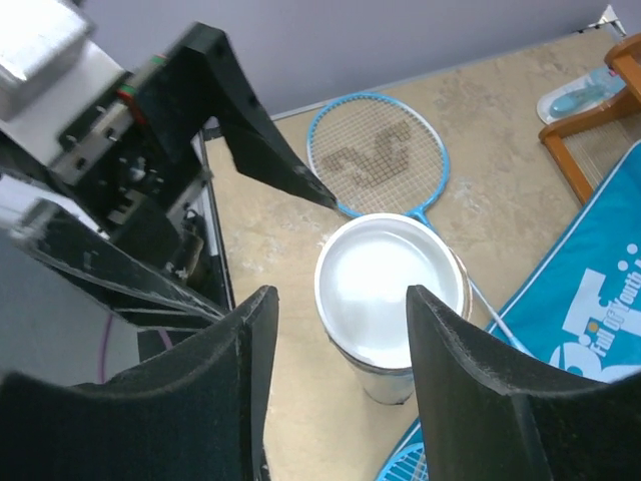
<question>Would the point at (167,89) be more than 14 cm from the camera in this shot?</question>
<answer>Yes.</answer>
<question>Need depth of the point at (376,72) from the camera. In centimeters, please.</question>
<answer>That's 73.5 cm.</answer>
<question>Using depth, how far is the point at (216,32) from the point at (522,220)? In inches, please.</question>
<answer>Close to 19.9 in.</answer>
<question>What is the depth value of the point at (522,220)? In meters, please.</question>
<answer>It's about 0.595 m away.</answer>
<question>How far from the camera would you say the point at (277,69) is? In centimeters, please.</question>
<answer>69.0 cm, roughly.</answer>
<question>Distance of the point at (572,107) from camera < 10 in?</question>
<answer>No.</answer>
